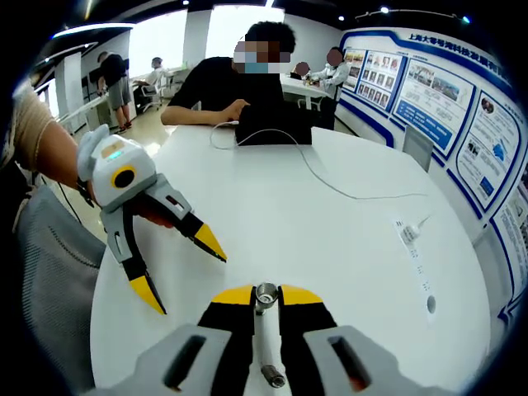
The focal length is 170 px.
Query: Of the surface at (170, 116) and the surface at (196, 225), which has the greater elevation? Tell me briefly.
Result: Of the surface at (170, 116) and the surface at (196, 225), the surface at (196, 225) is higher.
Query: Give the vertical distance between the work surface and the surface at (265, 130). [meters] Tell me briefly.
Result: The surface at (265, 130) is 0.036m above the work surface.
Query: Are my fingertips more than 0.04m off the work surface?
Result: Yep
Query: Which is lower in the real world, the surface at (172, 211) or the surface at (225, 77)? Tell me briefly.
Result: Of the surface at (172, 211) and the surface at (225, 77), the surface at (172, 211) is lower.
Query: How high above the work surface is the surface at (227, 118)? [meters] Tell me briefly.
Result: Measured up from the work surface, the surface at (227, 118) is at 0.030m.
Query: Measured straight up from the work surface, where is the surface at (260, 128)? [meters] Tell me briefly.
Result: The surface at (260, 128) is 0.042m above the work surface.
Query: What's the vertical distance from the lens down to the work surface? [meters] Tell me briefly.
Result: The camera is 0.225m above the work surface.
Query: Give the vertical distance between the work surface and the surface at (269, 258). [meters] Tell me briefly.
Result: Measured up from the work surface, the surface at (269, 258) is at 0.000m.
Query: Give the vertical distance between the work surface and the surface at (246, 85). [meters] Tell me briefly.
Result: Relative to the work surface, the height of the surface at (246, 85) is 0.124m.
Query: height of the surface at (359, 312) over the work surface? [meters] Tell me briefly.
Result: Measured up from the work surface, the surface at (359, 312) is at 0.000m.
